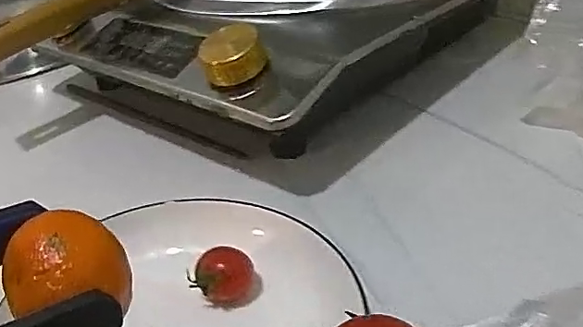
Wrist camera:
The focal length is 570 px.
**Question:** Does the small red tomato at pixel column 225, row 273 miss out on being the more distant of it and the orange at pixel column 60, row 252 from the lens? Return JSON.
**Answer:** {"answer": "no"}

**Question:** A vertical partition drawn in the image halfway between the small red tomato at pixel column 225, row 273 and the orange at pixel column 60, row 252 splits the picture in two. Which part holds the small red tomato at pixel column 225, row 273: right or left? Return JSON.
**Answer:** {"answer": "right"}

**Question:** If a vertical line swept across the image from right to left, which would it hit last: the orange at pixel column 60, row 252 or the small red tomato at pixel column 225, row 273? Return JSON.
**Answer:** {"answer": "the orange"}

